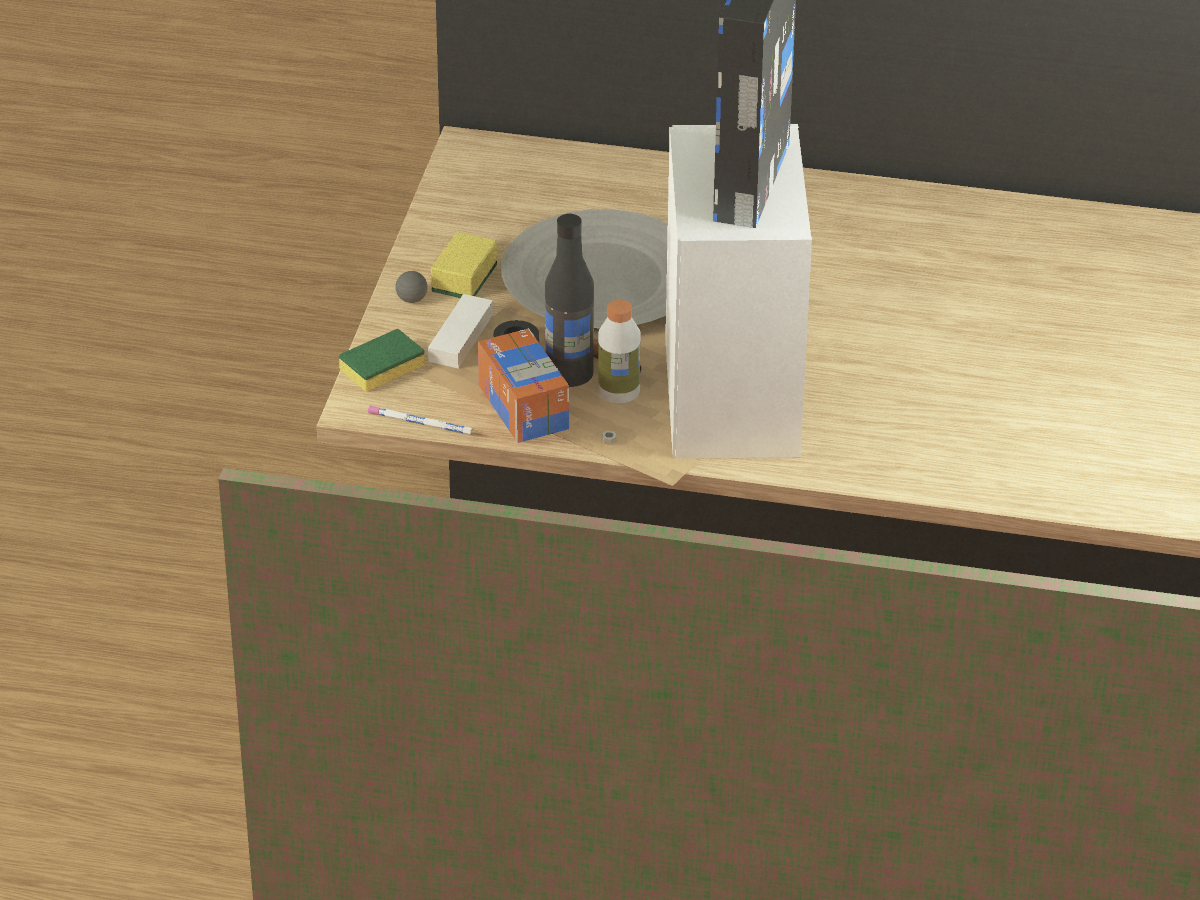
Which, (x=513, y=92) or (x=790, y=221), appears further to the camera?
(x=513, y=92)

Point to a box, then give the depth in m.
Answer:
(523, 385), 4.250 m

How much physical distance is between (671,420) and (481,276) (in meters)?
0.385

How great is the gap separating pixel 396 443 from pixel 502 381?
0.503 feet

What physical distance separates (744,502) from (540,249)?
72.7cm

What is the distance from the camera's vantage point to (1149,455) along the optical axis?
4.262 meters

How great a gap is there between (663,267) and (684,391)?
1.307ft

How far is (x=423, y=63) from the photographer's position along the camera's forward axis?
6.303 m

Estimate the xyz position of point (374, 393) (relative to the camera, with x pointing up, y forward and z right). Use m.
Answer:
(0.070, 4.351, -0.280)

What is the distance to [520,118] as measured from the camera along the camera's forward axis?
15.756 ft

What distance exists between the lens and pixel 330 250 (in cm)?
585.3

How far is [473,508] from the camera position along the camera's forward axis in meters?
3.876

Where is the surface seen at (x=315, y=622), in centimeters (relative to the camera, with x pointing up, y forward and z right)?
(-19.8, 402.1, -32.6)

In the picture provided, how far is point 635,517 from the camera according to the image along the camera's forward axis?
5.206m

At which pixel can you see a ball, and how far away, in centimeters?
[411, 286], 447.0 centimeters

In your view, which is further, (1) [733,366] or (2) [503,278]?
(2) [503,278]

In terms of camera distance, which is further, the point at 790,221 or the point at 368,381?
the point at 368,381

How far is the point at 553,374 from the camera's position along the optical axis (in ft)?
14.000

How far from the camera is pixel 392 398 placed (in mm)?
4343
